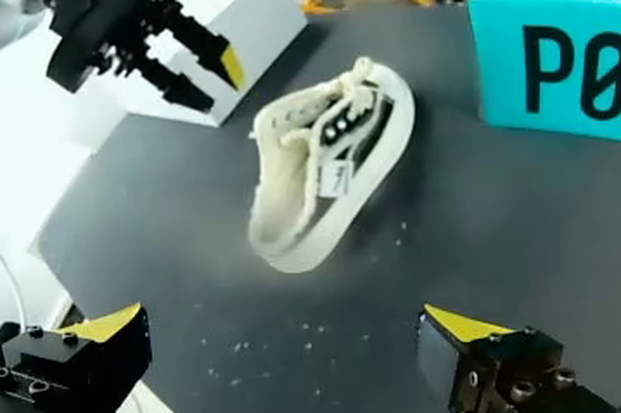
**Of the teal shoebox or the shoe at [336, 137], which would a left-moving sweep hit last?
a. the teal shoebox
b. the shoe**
b

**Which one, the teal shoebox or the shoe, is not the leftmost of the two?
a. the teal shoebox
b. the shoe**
a

